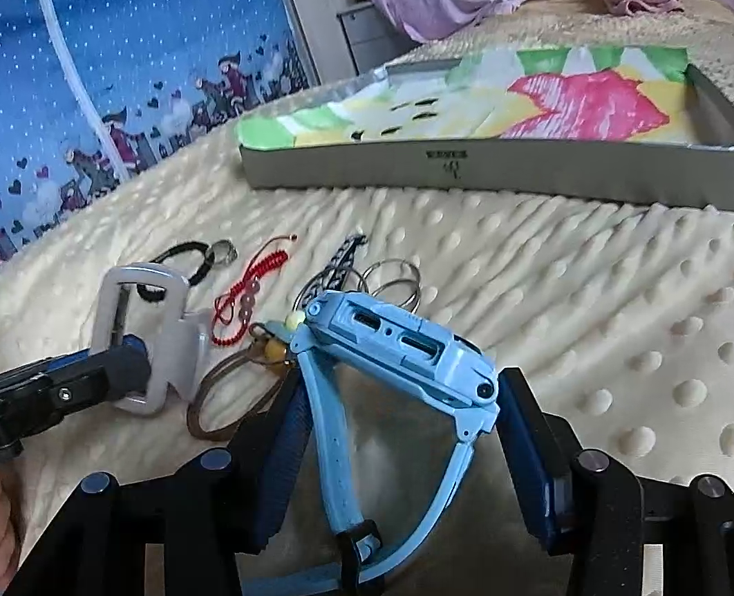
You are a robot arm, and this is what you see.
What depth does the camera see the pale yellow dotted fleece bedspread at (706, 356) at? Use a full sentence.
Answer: In camera coordinates, the pale yellow dotted fleece bedspread at (706, 356) has a depth of 0.10 metres.
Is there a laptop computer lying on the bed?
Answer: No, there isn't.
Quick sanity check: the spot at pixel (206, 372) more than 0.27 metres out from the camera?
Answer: no
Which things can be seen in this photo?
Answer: A light blue strap, bracelets, metal rings, a shallow box, a bumpy cream blanket and black gripper jaws.
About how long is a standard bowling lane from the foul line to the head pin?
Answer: It is about 18 metres, or 60 feet, long.
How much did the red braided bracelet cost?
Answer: The photo can't show its price.
